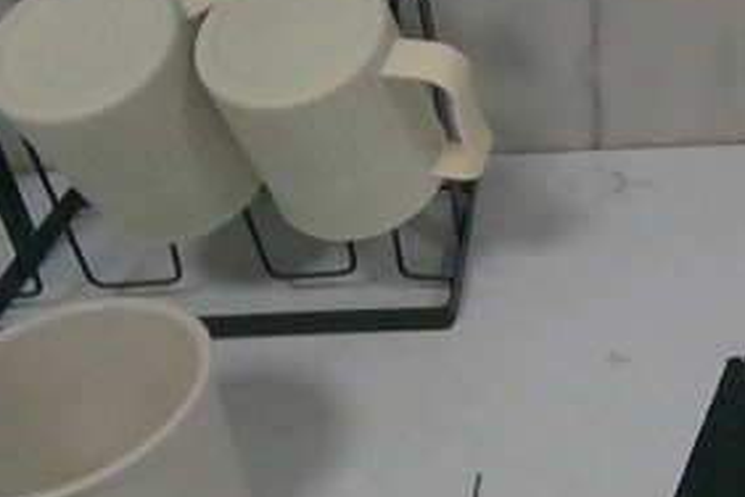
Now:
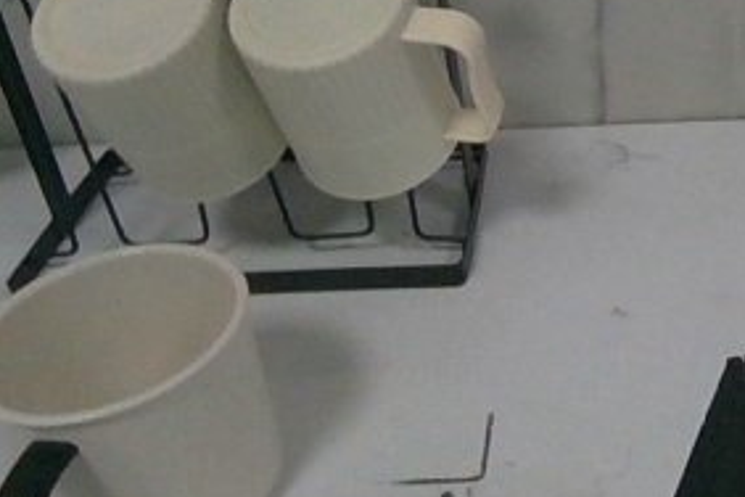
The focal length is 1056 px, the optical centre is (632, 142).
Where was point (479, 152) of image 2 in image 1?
[468, 185]
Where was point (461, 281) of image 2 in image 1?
[447, 324]
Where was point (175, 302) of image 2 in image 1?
[137, 360]
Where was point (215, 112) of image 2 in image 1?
[182, 151]
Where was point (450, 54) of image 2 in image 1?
[434, 88]
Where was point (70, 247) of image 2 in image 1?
[33, 287]
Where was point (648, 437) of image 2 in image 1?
out of view
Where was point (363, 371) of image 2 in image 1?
[343, 425]
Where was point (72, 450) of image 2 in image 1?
out of view
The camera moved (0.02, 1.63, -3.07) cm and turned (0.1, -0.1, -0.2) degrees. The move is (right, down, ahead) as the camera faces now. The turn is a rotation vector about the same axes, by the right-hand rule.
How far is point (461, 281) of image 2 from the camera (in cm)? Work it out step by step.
Same point in image 1: (447, 324)
Lens distortion: small
With the camera's turn undone = (447, 324) rotated by (-0.1, 0.1, 0.2) degrees = (448, 325)
Disparity in y = 325 − 281 = 44 px
Pixels from centre = 325 − 142 = 183 px
Depth = (focal length × move down − pixels from centre × move ahead) ÷ disparity = (1056 × 1.63 − 183 × (-3.07)) ÷ 44 = (1721.28 − (-561.81)) ÷ 44 = 2283.09 ÷ 44 = 51.9 cm
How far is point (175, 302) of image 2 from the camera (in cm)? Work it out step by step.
Same point in image 1: (137, 360)
Lens distortion: small
With the camera's turn undone = (137, 360) rotated by (-0.1, 0.1, 0.2) degrees = (138, 360)
Disparity in y = 360 − 302 = 58 px
Pixels from centre = 360 − 142 = 218 px
Depth = (focal length × move down − pixels from centre × move ahead) ÷ disparity = (1056 × 1.63 − 218 × (-3.07)) ÷ 58 = (1721.28 − (-669.26)) ÷ 58 = 2390.54 ÷ 58 = 41.2 cm
